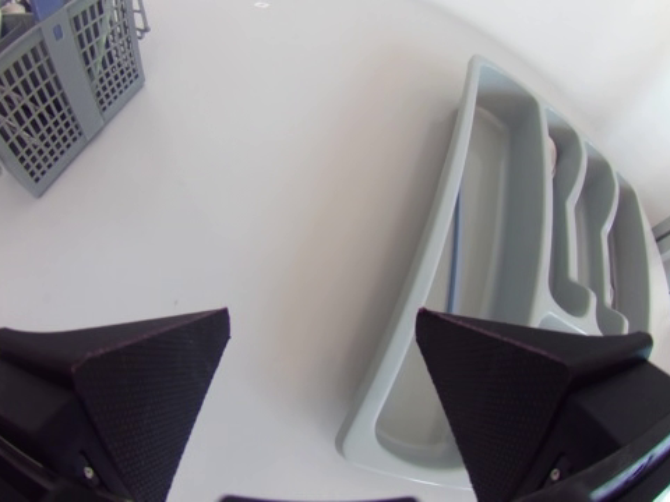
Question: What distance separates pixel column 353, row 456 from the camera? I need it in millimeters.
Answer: ~127 mm

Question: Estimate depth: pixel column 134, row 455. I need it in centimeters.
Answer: ~5.0 cm

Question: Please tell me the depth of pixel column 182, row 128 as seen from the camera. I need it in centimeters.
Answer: ~21.1 cm

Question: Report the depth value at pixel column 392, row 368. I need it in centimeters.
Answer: ~14.2 cm

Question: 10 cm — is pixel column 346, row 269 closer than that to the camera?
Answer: no

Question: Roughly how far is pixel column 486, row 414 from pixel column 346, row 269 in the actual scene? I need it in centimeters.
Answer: ~13.7 cm

